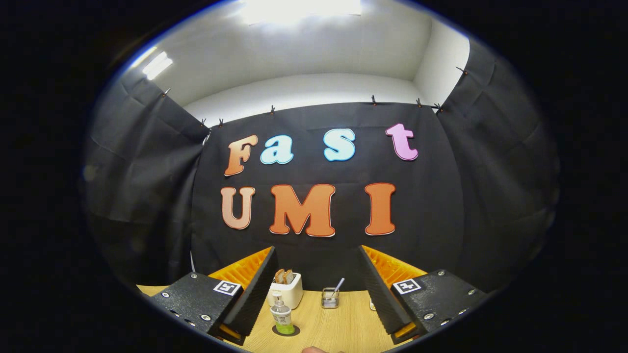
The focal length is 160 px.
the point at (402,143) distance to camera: 817 mm
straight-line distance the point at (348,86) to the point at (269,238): 2006 mm
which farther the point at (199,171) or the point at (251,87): the point at (251,87)
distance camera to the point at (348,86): 1633 mm
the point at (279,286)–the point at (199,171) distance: 1221 mm
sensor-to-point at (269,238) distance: 776 mm
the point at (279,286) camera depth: 474 mm
